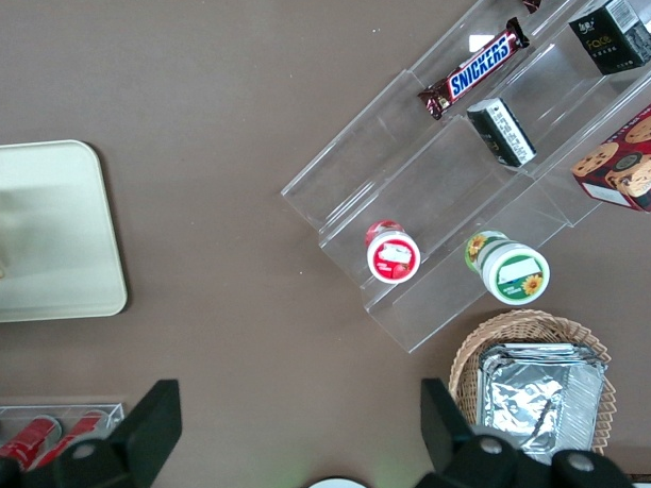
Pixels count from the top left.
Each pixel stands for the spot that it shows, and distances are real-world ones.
Q1. Give an estimate of the distance between the spot at pixel (396, 218) and the spot at pixel (498, 200).
A1. Looks like 13.3cm.

Q2. Could you estimate how far the spot at pixel (249, 34) is from the camera?
A2. 52.8cm.

Q3. Can you tell if the spot at pixel (580, 207) is closer to the camera than the spot at pixel (221, 164)?
A3. yes

Q4. Which is further into the scene, the spot at pixel (156, 309) or the spot at pixel (498, 200)?
A4. The spot at pixel (156, 309), by depth.

